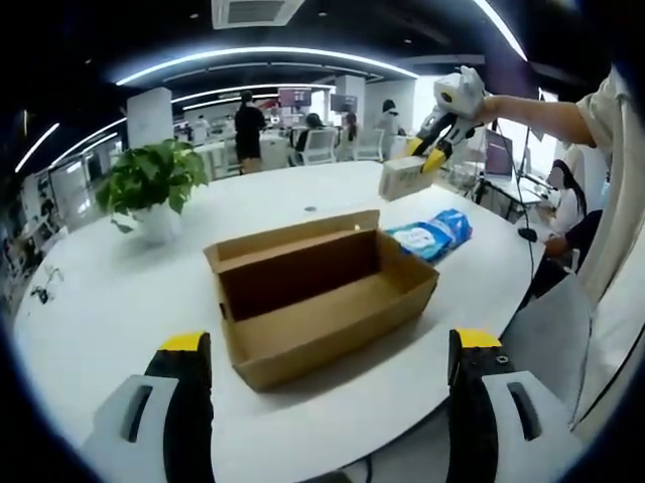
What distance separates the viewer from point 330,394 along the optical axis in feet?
0.71

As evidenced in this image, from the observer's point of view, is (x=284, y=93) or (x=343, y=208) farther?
(x=284, y=93)

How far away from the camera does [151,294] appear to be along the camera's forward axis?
1.061 feet

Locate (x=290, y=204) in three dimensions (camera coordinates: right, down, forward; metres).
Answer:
(-0.133, -0.117, 0.698)

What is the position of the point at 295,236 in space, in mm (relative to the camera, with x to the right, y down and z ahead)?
(-80, -6, 483)

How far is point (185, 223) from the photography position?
58.2cm

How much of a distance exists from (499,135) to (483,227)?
1.983 ft

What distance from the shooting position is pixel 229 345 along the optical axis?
18.0cm

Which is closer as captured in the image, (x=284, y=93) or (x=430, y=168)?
(x=430, y=168)

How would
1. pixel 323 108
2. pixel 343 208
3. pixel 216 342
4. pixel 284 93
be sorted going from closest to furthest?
pixel 216 342, pixel 343 208, pixel 284 93, pixel 323 108

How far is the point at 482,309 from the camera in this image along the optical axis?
0.32 metres

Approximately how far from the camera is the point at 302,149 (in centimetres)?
260.9

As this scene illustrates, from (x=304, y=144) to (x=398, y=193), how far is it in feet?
8.33

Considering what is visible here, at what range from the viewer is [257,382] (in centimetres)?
19.5

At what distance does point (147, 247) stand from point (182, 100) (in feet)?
21.64

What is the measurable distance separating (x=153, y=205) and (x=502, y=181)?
1.39m

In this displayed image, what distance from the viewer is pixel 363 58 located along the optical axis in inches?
136.51
